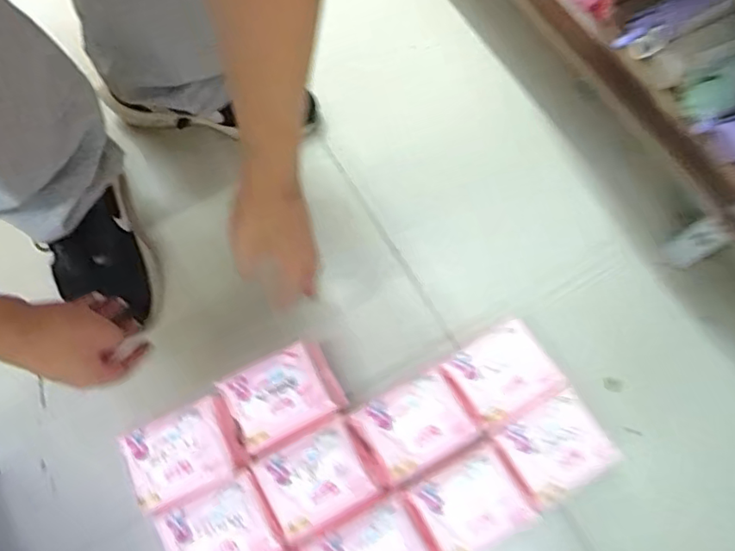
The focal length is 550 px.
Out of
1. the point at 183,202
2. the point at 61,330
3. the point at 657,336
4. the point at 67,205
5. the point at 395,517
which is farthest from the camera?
the point at 183,202

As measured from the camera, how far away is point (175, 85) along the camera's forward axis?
65.3 centimetres

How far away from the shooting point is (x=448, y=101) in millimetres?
819

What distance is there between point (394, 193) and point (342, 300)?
164 millimetres

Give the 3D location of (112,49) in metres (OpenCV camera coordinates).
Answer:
(-0.285, -0.253, 0.616)

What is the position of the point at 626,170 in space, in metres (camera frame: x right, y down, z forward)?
(0.340, -0.137, 0.723)

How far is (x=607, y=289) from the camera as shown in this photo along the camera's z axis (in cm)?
70.2

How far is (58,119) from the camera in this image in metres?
0.51

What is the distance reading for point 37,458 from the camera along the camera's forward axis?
0.63m

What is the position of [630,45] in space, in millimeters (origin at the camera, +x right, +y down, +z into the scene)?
(268, -235, 561)

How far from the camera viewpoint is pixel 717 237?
622 mm

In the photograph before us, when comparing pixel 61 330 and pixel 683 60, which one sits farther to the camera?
pixel 683 60

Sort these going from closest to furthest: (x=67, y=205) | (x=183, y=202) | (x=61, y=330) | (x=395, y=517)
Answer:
(x=61, y=330) → (x=395, y=517) → (x=67, y=205) → (x=183, y=202)

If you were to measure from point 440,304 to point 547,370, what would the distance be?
0.16m

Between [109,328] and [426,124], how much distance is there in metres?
0.53

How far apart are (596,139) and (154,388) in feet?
2.19

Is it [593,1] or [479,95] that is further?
[479,95]

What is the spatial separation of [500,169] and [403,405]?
38.5 centimetres

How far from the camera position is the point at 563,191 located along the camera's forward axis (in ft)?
2.48

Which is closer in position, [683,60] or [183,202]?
[683,60]

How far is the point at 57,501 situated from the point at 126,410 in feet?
0.38

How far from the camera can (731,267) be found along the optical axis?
68.0 centimetres

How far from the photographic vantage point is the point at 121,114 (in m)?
0.75
